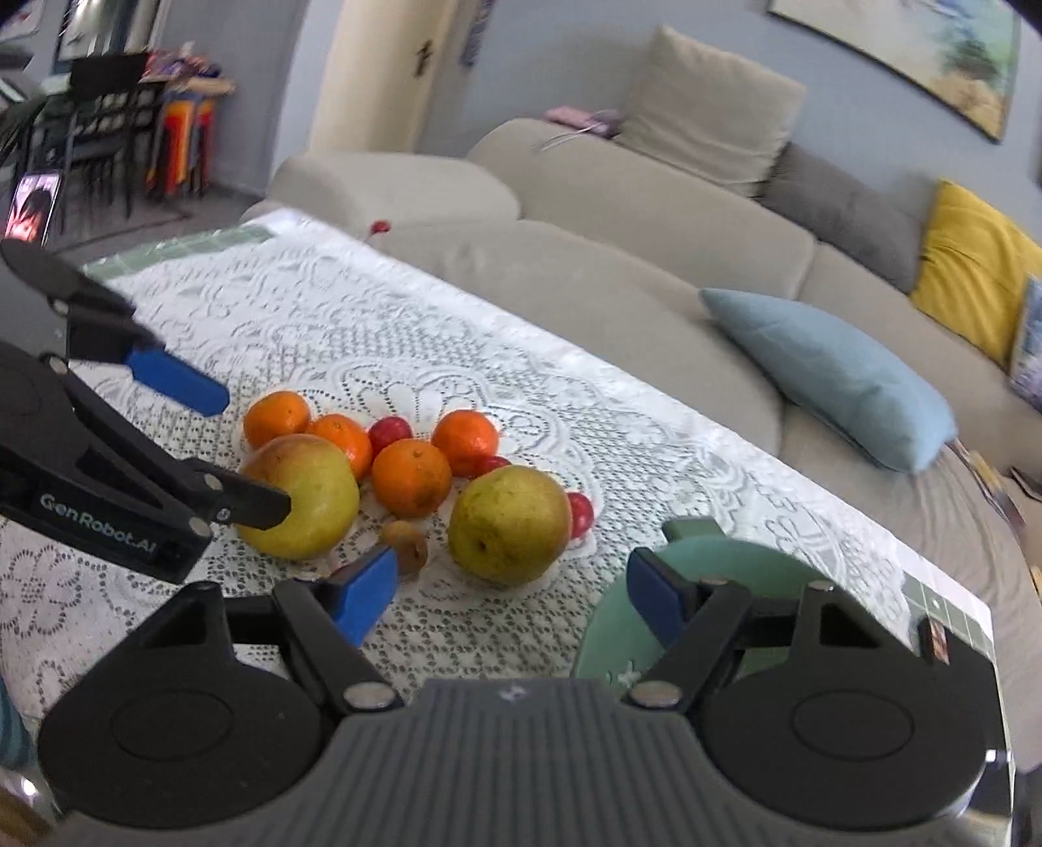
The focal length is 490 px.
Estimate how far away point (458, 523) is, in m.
0.243
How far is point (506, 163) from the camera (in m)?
1.225
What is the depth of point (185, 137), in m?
1.713
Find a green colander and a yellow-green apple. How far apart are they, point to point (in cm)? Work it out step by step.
Green colander: at (760, 563), depth ≈ 21.6 cm
Yellow-green apple: at (508, 525), depth ≈ 23.1 cm
Offset in the image plane ≈ 12.7 cm
Depth offset = 23.1 - 21.6 = 1.5 cm
Distance = sqrt(offset in the image plane^2 + depth offset^2) = sqrt(12.7^2 + 1.5^2) = 12.8 cm
